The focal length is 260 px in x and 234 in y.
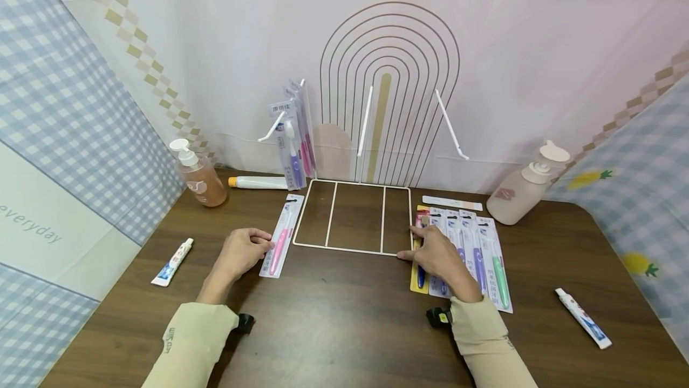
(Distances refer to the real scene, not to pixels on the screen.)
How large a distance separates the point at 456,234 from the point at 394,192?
181 mm

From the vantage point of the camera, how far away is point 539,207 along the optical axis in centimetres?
64.0

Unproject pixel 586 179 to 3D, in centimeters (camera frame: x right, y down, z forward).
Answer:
(54.6, -3.6, 58.6)

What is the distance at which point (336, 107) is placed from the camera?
519 millimetres

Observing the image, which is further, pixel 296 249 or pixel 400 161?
pixel 400 161

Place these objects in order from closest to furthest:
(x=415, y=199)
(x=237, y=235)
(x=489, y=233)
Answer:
(x=237, y=235), (x=489, y=233), (x=415, y=199)

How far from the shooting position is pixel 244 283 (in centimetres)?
50.0

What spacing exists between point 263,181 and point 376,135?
0.999ft

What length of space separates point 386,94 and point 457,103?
0.133 m

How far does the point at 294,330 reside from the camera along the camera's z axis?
1.441 feet

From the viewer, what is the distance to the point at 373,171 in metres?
0.652

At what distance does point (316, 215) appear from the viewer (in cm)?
60.4

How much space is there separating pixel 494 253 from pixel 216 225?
0.608 m

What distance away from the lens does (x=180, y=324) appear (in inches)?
13.96

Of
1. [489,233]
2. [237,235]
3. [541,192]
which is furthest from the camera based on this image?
[489,233]

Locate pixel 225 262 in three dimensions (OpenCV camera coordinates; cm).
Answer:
(-19.8, 12.5, 42.7)

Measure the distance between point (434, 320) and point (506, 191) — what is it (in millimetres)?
332

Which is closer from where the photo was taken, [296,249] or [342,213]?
[296,249]

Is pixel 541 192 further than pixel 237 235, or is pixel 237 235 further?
pixel 541 192

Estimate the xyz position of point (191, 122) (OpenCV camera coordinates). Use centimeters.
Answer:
(-33.3, -17.2, 55.7)

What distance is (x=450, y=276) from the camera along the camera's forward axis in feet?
1.360

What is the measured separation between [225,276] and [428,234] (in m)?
0.365

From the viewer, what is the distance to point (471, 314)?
37.8 cm
